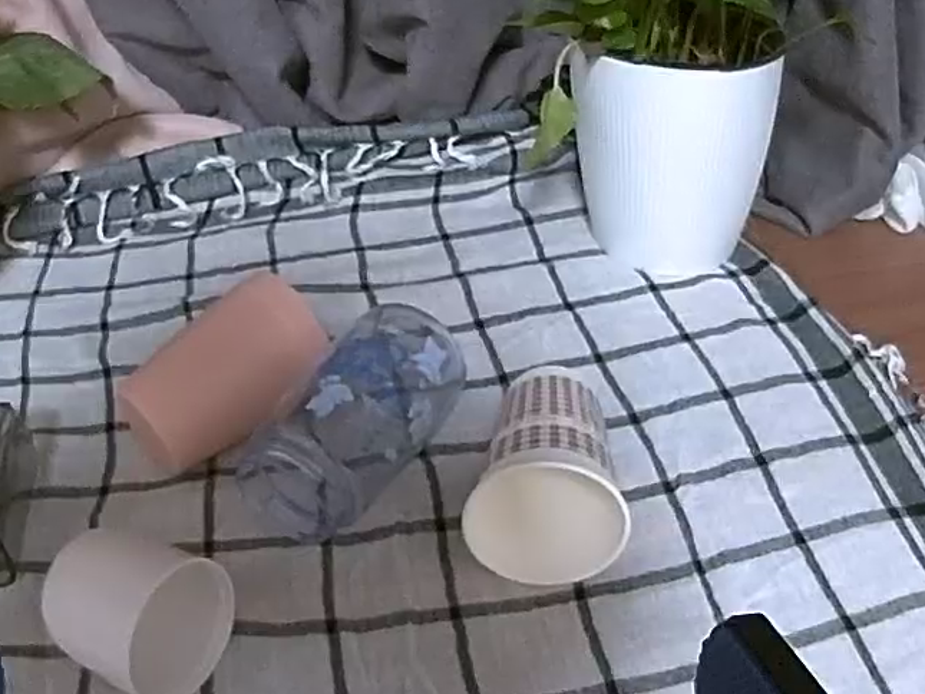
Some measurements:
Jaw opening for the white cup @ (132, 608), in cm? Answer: Around 8.4 cm, I'd say.
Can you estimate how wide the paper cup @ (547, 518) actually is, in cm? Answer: Something like 6.4 cm.
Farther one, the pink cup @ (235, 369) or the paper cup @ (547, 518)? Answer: I'd go with the pink cup.
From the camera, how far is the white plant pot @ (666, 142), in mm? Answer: About 494 mm.
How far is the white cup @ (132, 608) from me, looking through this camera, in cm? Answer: Around 33.3 cm.
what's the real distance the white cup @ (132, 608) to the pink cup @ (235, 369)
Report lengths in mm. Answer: They're about 165 mm apart.
